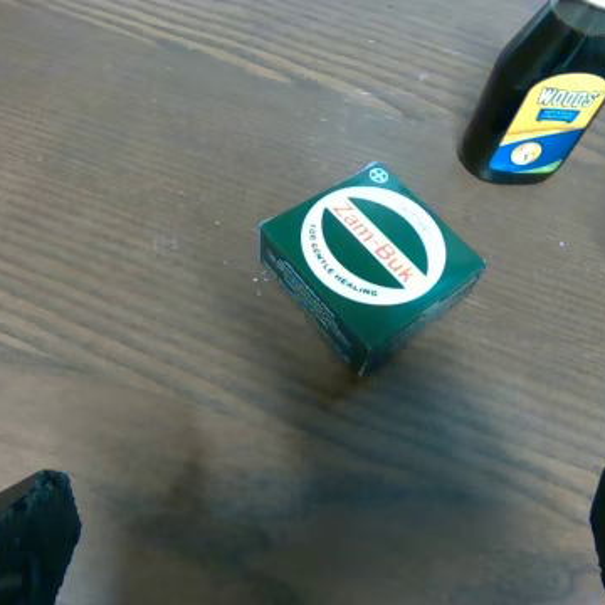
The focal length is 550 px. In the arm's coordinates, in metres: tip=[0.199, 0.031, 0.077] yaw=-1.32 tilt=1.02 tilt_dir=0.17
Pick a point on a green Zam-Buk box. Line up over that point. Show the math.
Green Zam-Buk box: pixel (363, 254)
Spot straight below the gripper: (278, 562)
Offset right in the picture ≈ 0.026 m
Offset up in the picture ≈ 0.104 m
Picture right, in the arm's axes = (cos(yaw), sin(yaw)) = (cos(-1.32), sin(-1.32)) = (0.248, -0.969)
Picture up, in the arm's axes = (-sin(yaw), cos(yaw)) = (0.969, 0.248)
Move = offset right · picture right + offset up · picture up = 0.026 · (0.248, -0.969) + 0.104 · (0.969, 0.248) = (0.107, 0.001) m
Goal = tip + move = (0.199, 0.031) + (0.107, 0.001) = (0.306, 0.032) m
Length of the move = √(0.107² + 0.001²) = 0.107 m
Already lined up (within 0.02 m)? 0.107 ≥ 0.02, so no
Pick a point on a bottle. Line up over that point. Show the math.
Bottle: pixel (550, 84)
Spot straight below the gripper: (278, 562)
Offset right in the picture ≈ 0.099 m
Offset up in the picture ≈ 0.172 m
Picture right, in the arm's axes = (cos(yaw), sin(yaw)) = (cos(-1.32), sin(-1.32)) = (0.248, -0.969)
Picture up, in the arm's axes = (-sin(yaw), cos(yaw)) = (0.969, 0.248)
Move = offset right · picture right + offset up · picture up = 0.099 · (0.248, -0.969) + 0.172 · (0.969, 0.248) = (0.191, -0.053) m
Goal = tip + move = (0.199, 0.031) + (0.191, -0.053) = (0.390, -0.022) m
Length of the move = √(0.191² + (-0.053)²) = 0.198 m
Already lined up (within 0.02 m)? 0.198 ≥ 0.02, so no
